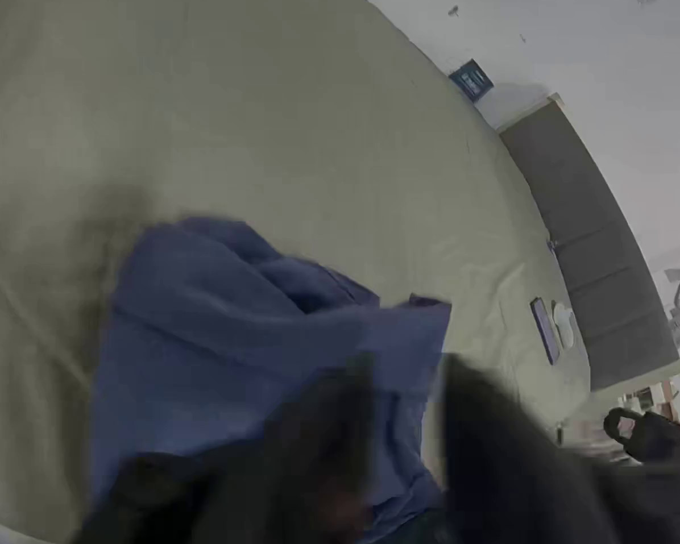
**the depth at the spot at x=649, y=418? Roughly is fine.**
20 centimeters.

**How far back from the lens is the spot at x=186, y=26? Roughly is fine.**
24 centimeters.

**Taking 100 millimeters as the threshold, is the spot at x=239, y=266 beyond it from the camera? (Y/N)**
Y.

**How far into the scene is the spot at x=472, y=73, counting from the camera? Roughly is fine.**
102 centimeters.

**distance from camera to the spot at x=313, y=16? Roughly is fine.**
43 centimeters.

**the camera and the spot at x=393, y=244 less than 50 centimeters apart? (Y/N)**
Y.

